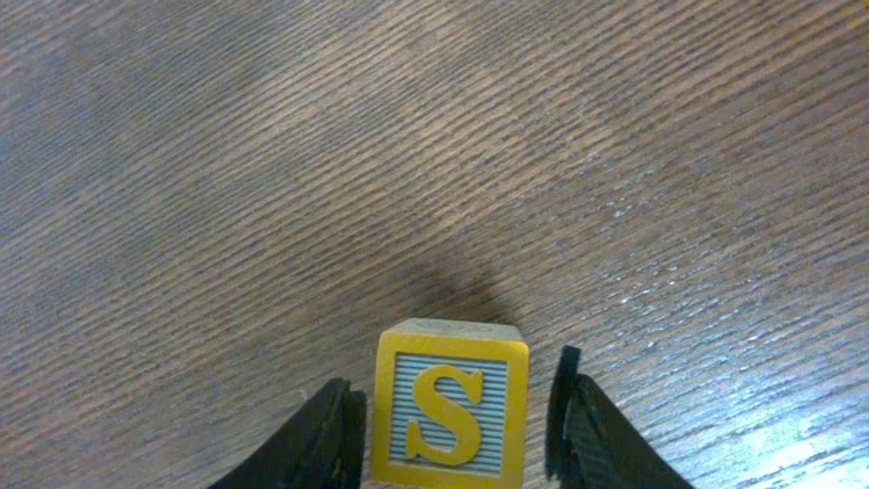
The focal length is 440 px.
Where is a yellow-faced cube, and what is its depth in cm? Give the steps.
Location: (451, 389)
Endpoints: (374, 400), (526, 408)
Apparent size = sqrt((526 - 374)^2 + (408 - 400)^2) = 152 px
True size ≈ 3.0 cm
Depth = focal length * true size / apparent size = 440 * 3.0 / 152 = 8.7 cm
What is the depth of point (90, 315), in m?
0.134
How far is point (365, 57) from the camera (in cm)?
12.9
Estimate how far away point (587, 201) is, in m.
0.118
